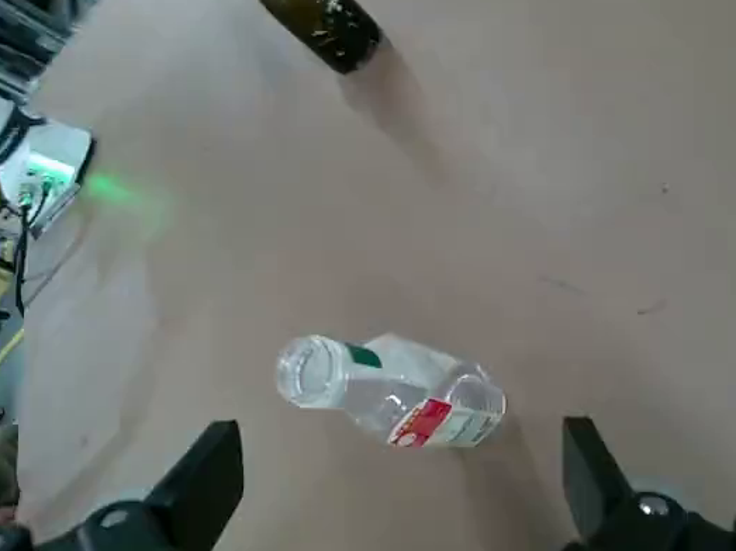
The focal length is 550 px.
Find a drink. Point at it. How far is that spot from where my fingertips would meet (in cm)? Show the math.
Where the fingertips would meet: at (406, 420), depth ≈ 15.6 cm
Drink: at (411, 395), depth ≈ 32.3 cm
Ahead = object depth - fingertip depth = 32.3 - 15.6 = 16.7 cm
Right of the fingertips ≈ -0.6 cm
Down from the fingertips ≈ 4.4 cm
Total distance = √(ahead² + right² + down²) = √(16.7² + (-0.6)² + 4.4²) = 17.3 cm
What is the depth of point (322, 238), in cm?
63.4
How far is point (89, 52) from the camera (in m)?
1.415
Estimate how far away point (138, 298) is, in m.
0.809
